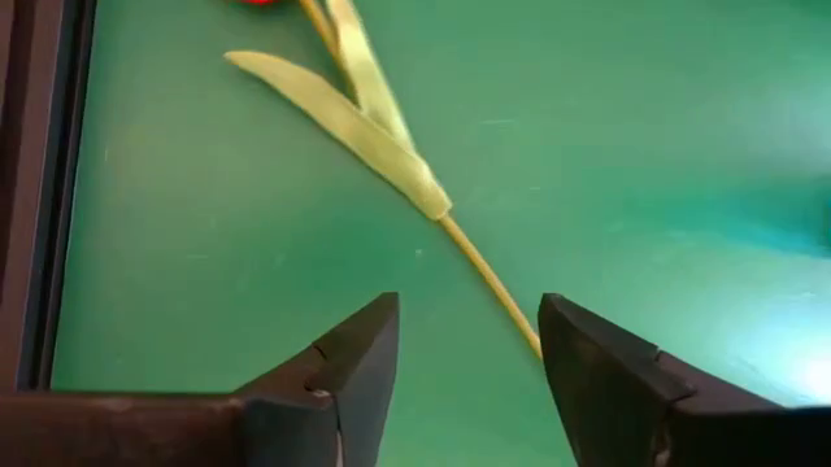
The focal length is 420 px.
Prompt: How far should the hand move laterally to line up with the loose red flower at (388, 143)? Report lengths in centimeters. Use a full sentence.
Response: The lateral move that lines the hand up with the loose red flower at (388, 143) is 2 cm left.

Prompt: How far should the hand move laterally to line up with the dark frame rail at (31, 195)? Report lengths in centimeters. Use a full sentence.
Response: The lateral move that lines the hand up with the dark frame rail at (31, 195) is 15 cm left.

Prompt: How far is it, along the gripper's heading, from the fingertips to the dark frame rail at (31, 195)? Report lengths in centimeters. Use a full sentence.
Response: Measured along the approach axis, the fingertips are short of the dark frame rail at (31, 195) by 5 cm.

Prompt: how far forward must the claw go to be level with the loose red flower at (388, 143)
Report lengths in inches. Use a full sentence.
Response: Along where the gripper points, the separation between its tips and the loose red flower at (388, 143) is 3 in.

